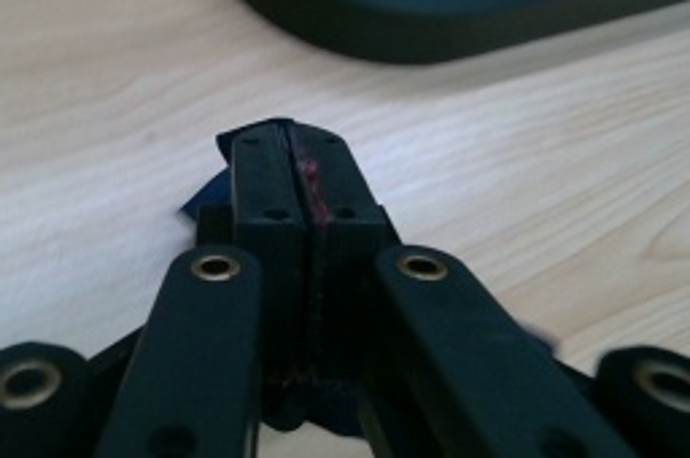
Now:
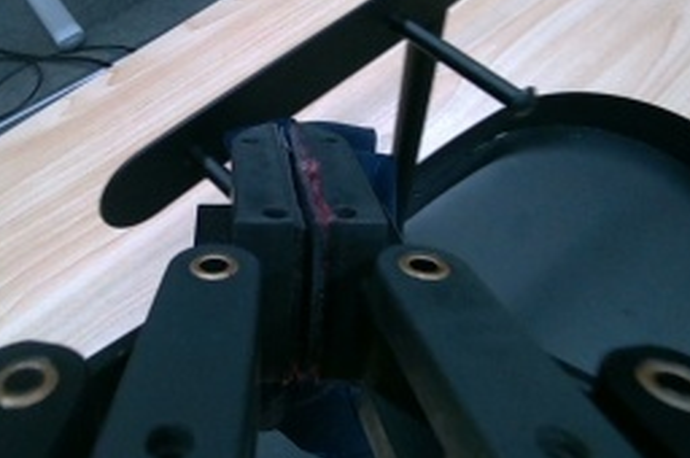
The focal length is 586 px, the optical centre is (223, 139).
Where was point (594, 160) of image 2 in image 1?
out of view
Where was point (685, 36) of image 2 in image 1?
out of view
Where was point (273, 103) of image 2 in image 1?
moved
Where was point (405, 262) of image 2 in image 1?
on the gripper
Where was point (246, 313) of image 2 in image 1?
on the gripper
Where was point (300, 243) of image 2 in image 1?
on the gripper
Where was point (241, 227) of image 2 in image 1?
on the gripper
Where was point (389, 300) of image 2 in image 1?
on the gripper
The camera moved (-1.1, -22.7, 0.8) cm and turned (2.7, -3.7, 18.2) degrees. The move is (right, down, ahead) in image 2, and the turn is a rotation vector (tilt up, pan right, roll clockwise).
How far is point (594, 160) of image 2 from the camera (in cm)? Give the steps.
Same point in image 1: out of view, so can't triangulate
Depth ≈ 32.1 cm
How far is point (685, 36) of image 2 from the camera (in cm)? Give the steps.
Same point in image 1: out of view, so can't triangulate
Depth ≈ 36.3 cm
